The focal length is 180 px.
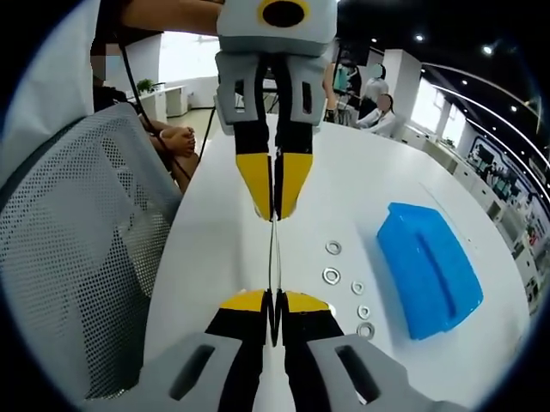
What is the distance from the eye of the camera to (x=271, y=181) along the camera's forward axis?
117 mm

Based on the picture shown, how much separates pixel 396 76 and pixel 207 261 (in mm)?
4577

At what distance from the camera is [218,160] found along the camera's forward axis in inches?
12.49

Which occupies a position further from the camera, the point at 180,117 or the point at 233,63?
the point at 180,117

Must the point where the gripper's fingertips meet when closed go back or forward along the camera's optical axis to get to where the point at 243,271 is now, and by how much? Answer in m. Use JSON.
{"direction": "forward", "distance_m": 0.036}

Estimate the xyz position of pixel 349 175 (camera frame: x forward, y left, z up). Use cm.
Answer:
(34.3, -14.8, 7.1)

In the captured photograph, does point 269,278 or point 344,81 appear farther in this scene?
point 344,81

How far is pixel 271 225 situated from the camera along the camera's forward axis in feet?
0.694

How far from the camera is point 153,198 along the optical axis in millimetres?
198

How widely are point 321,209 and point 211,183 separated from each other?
0.165 meters

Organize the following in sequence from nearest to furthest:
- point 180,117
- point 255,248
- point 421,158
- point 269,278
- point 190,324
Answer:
point 190,324 < point 269,278 < point 255,248 < point 421,158 < point 180,117

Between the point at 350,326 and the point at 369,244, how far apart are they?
4.44 inches

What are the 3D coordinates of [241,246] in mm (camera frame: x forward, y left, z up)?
(183, 37, -38)

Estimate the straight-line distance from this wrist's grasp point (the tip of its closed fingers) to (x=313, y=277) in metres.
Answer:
0.051

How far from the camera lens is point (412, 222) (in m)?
0.213

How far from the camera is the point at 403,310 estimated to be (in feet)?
0.454

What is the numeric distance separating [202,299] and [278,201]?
0.345 ft

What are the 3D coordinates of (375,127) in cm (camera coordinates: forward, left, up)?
(177.0, -117.4, 98.8)

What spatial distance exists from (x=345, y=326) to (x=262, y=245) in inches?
4.64

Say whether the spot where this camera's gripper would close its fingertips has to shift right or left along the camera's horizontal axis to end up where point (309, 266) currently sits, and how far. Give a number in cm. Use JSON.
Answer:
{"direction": "right", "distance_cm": 3.0}

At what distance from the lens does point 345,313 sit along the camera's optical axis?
5.45 inches

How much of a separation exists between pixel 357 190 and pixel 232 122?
0.266m

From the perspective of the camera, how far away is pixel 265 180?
114mm

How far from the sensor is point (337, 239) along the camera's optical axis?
0.208 m

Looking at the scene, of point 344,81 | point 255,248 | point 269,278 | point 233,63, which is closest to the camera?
point 233,63

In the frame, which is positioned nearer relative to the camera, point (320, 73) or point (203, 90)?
point (320, 73)

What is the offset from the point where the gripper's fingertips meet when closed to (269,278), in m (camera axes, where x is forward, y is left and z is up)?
(0.028, 0.010, 0.001)
